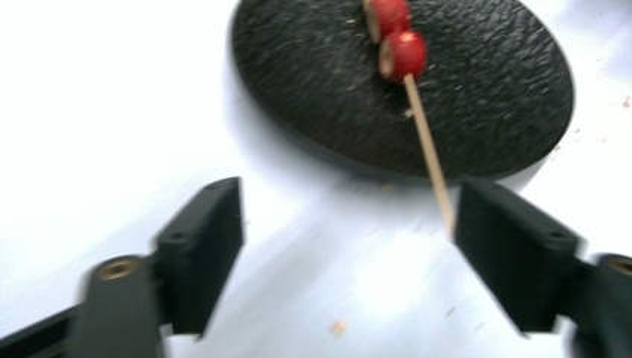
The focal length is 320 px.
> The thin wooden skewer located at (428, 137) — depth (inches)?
Around 6.6 inches.
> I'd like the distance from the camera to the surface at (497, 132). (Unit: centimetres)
I'd estimate 17.6 centimetres.
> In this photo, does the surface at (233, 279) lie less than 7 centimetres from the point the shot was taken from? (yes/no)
no
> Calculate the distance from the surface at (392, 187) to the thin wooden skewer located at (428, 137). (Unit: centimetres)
It's about 3.1 centimetres.
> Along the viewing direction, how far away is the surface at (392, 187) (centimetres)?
The surface at (392, 187) sits about 17.0 centimetres away.
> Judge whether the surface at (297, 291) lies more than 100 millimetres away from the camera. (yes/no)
yes
